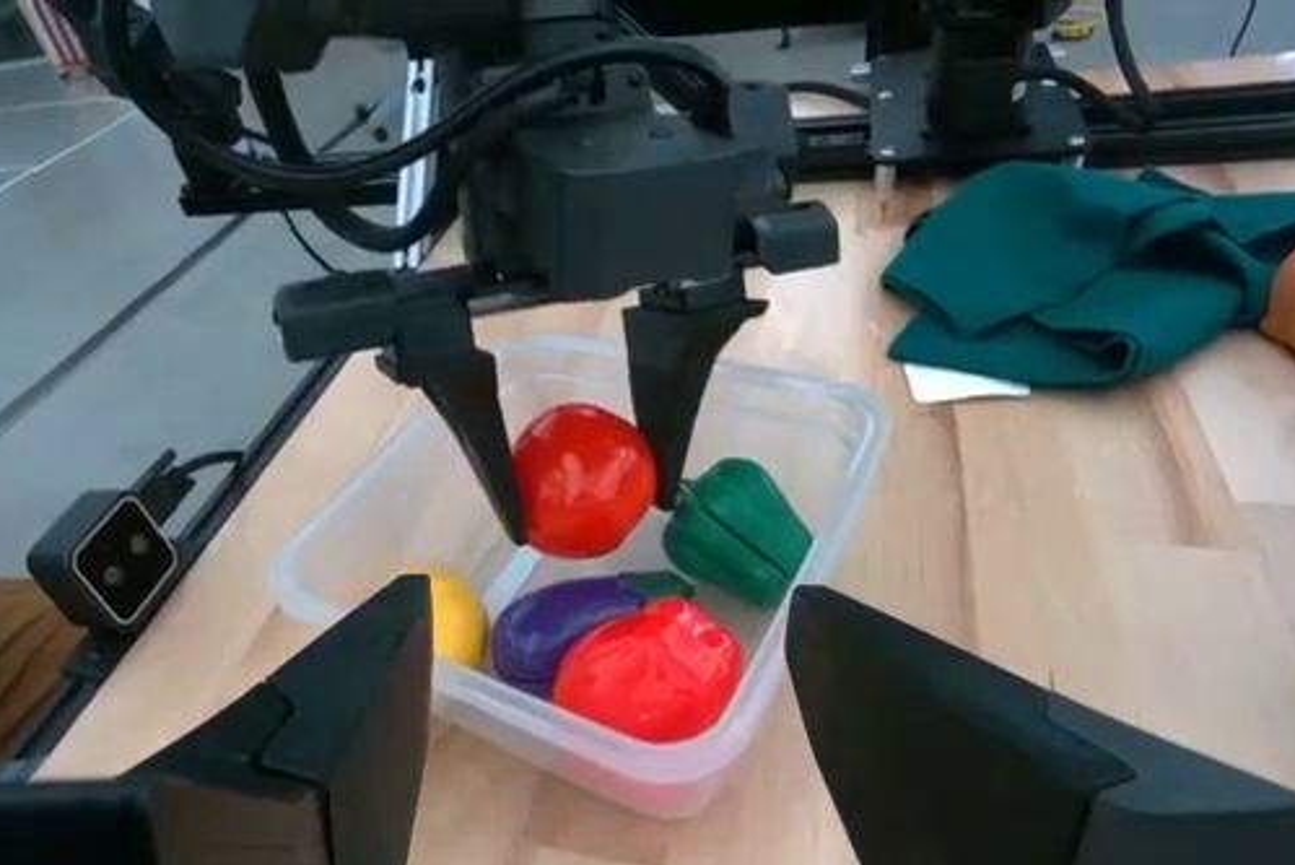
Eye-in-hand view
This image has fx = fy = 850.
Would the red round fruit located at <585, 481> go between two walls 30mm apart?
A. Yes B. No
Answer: B
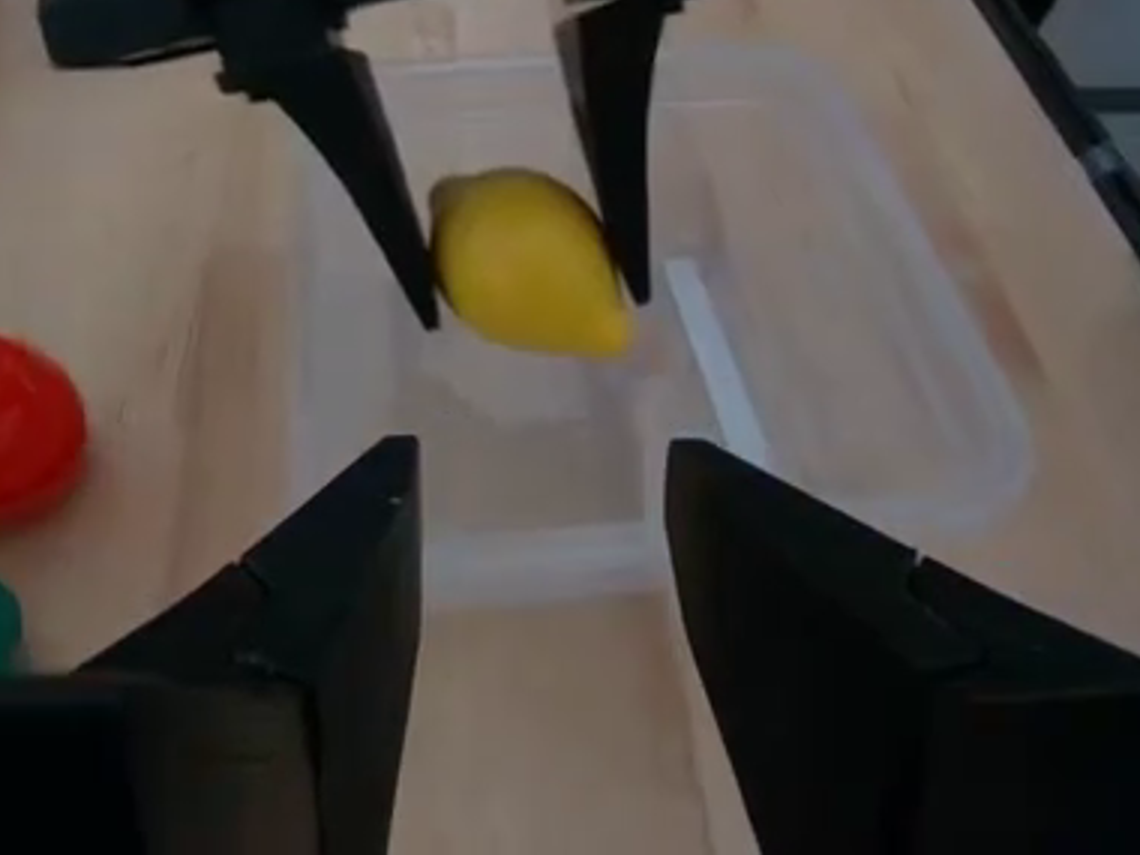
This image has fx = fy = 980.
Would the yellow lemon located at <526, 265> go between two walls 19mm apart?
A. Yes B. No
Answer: B
